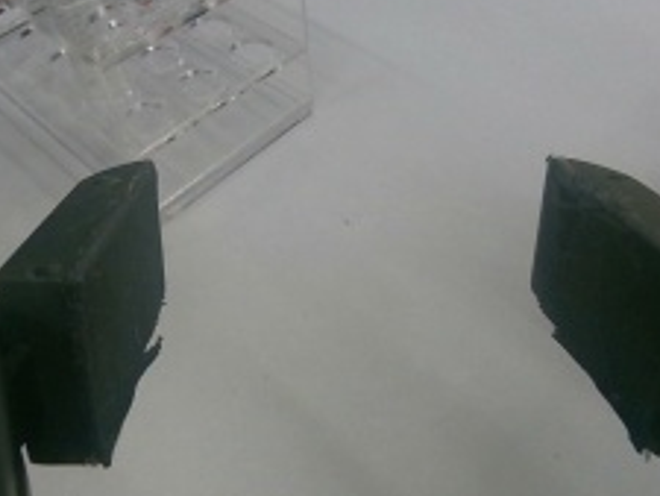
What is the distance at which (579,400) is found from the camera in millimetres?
183

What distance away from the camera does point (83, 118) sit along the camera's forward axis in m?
0.26

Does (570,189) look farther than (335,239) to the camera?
No

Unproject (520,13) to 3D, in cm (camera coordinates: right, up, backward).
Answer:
(8.8, 10.9, -29.3)

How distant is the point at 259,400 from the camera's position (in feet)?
0.61

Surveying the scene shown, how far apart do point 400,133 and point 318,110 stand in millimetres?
36

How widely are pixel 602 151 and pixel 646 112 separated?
30 millimetres

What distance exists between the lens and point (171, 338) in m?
0.20

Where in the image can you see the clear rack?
(127, 22)

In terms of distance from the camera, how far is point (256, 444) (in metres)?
0.18

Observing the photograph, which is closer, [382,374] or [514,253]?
[382,374]

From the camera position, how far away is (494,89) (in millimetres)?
263

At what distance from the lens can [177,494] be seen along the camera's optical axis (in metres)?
0.17

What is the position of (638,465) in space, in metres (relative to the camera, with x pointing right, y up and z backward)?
(0.080, -0.056, -0.173)

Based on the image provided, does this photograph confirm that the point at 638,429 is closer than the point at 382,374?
Yes

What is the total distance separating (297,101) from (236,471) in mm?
148

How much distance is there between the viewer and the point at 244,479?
0.17 metres
